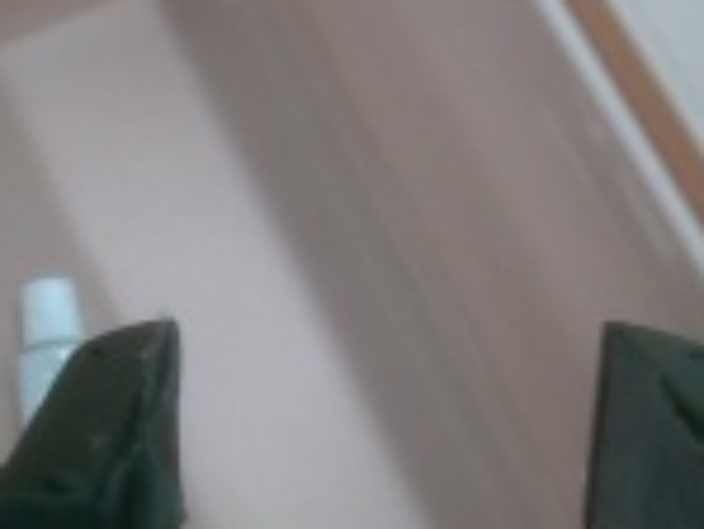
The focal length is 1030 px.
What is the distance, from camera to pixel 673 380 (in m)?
0.089

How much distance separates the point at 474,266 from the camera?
0.807ft

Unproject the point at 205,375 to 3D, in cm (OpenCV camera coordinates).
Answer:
(-3.7, 2.8, 25.8)

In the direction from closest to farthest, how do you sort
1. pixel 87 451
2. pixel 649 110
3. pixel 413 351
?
pixel 87 451
pixel 649 110
pixel 413 351

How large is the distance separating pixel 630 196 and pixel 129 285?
14.5 centimetres

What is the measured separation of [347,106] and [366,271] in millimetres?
44

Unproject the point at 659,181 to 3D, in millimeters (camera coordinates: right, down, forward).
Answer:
(44, -12, 152)

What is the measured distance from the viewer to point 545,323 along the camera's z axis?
22.2 cm

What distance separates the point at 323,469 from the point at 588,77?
0.427 feet

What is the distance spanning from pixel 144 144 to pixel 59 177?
24mm

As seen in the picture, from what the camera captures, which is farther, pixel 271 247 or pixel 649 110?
pixel 271 247

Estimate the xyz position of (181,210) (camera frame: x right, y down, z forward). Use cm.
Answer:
(-4.5, -1.4, 27.0)

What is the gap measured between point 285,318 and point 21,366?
2.69 inches

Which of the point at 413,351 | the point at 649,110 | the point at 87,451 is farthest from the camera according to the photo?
the point at 413,351

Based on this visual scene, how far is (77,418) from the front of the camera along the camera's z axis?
81 millimetres

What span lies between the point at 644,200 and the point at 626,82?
0.064 ft

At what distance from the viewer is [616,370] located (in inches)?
3.80

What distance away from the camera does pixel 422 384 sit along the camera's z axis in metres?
0.258

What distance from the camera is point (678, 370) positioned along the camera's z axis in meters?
0.090

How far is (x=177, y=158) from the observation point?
27.3 centimetres

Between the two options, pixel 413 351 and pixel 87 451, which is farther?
pixel 413 351

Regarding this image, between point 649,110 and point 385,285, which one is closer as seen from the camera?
point 649,110

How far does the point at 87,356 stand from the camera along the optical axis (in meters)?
0.093
